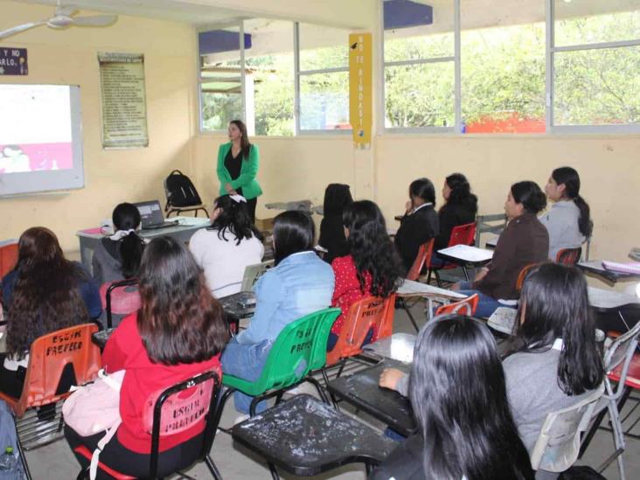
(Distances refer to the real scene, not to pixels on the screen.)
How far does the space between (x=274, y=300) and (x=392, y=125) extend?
4779 mm

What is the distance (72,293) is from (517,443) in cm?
214

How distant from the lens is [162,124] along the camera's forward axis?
888 cm

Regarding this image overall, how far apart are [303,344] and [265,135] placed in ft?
19.6

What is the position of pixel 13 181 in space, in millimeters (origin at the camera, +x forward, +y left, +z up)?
(7387, 3255, 622)

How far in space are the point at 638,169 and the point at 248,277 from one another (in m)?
3.58

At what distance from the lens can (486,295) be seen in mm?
3975

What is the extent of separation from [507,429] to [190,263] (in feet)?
3.96

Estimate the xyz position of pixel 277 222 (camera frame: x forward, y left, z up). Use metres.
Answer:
(2.97, 0.18, 0.07)

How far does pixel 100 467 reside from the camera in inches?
86.4

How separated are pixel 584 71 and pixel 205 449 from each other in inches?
192

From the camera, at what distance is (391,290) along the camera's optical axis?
128 inches

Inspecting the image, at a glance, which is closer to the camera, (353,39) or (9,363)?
(9,363)

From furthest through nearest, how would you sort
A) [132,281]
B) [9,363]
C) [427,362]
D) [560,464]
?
[132,281], [9,363], [560,464], [427,362]

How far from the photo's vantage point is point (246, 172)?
7.08 meters

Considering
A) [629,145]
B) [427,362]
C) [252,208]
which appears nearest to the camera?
[427,362]

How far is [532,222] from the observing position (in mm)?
3934

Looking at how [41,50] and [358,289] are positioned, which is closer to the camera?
[358,289]

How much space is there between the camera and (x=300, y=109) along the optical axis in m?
8.11

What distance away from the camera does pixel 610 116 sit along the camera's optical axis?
18.9ft

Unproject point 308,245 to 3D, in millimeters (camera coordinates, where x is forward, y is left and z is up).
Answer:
(2963, 50, -22)

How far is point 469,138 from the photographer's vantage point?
21.6 ft

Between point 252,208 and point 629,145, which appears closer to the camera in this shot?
point 629,145
